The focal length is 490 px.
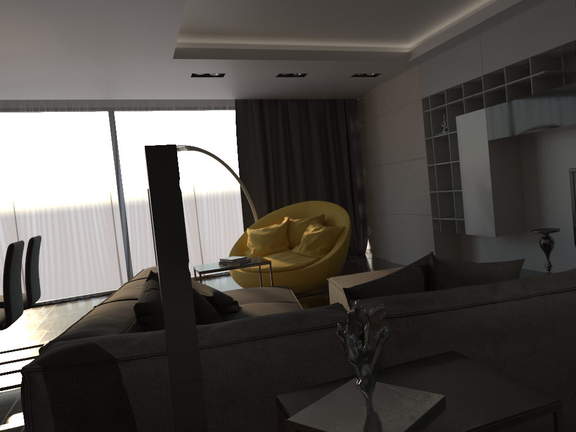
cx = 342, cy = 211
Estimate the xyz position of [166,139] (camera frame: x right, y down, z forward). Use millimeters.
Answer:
(-2467, -1010, 6952)

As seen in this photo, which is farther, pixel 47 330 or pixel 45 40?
pixel 47 330

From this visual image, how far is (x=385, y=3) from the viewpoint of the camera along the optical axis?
4.31 metres

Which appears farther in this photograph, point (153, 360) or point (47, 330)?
point (47, 330)

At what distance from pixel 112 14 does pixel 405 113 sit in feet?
12.1

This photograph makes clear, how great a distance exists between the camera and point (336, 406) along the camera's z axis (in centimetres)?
124

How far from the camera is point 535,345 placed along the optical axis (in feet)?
5.90

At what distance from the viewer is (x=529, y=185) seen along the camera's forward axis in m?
4.96

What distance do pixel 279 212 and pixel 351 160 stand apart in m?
2.10

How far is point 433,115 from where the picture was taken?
18.9ft

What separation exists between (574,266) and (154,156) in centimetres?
429

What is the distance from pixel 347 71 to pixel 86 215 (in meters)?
3.86

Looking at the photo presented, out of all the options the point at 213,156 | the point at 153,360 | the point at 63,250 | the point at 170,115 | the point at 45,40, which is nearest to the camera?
the point at 153,360

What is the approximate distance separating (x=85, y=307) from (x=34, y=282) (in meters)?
1.92

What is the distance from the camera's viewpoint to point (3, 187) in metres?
6.07

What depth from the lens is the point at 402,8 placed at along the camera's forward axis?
176 inches

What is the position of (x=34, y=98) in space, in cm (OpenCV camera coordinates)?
(-359, -131, 578)

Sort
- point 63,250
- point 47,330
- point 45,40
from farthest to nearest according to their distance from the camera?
1. point 63,250
2. point 47,330
3. point 45,40

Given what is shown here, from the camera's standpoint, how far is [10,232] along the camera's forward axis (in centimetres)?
609

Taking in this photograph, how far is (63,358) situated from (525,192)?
176 inches

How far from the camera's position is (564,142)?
14.8 feet

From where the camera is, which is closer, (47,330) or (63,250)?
(47,330)

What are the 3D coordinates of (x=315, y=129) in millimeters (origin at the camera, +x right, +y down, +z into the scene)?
(-414, -1247, 7578)
